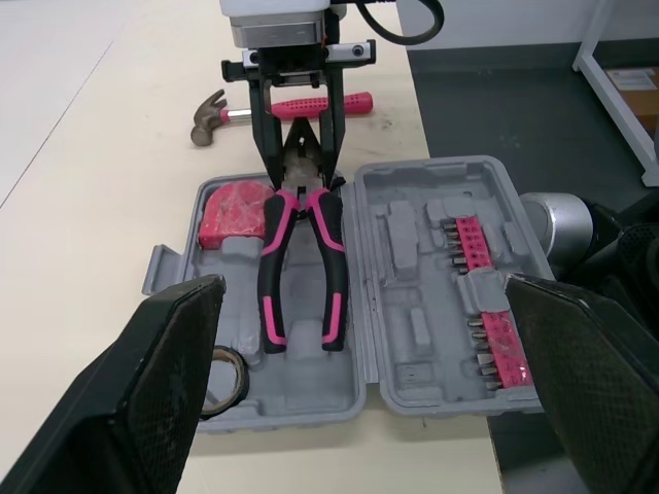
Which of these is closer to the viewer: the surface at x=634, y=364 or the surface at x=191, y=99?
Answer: The surface at x=634, y=364.
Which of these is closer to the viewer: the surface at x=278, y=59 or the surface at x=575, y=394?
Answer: The surface at x=575, y=394.
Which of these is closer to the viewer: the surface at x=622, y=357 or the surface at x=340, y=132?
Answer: The surface at x=622, y=357.
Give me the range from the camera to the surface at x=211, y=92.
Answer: ~447 mm.
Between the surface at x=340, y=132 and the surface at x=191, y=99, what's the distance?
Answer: ~273 mm.
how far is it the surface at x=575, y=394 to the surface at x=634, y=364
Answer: ~17 mm.
